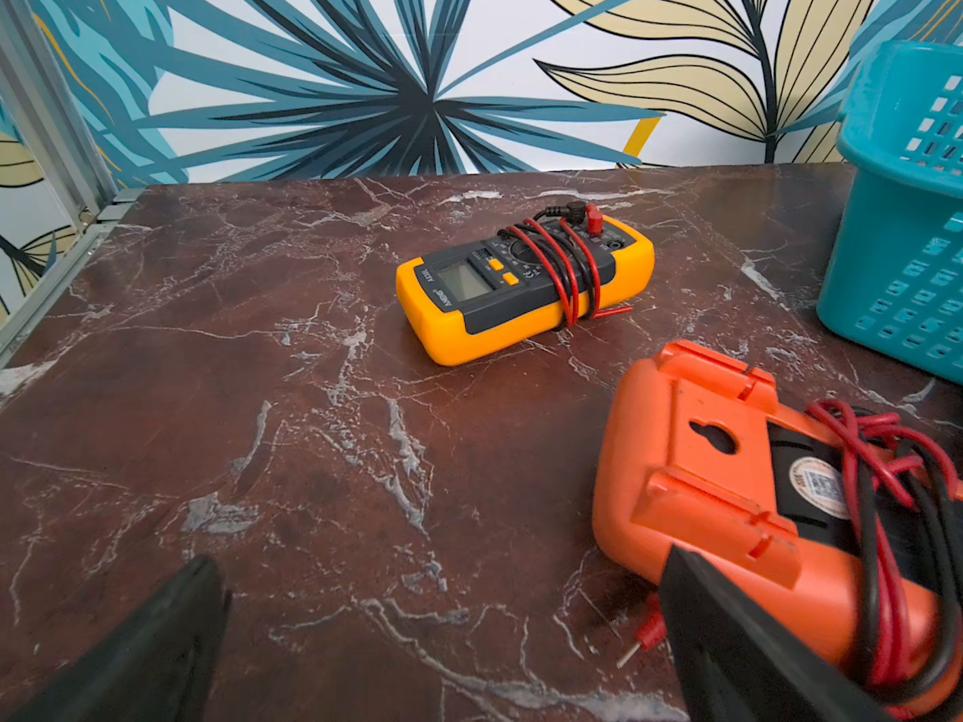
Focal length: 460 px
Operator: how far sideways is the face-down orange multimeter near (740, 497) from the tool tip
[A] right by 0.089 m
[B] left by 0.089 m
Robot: [A]
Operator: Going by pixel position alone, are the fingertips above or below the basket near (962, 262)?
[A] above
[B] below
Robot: [B]
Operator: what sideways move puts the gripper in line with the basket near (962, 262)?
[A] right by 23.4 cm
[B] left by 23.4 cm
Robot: [A]
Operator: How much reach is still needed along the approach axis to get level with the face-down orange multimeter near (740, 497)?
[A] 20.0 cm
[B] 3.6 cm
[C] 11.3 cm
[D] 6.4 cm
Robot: [B]
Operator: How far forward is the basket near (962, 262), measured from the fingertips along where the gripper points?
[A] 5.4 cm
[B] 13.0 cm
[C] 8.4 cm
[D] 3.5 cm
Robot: [B]
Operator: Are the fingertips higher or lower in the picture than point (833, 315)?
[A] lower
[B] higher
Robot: [A]
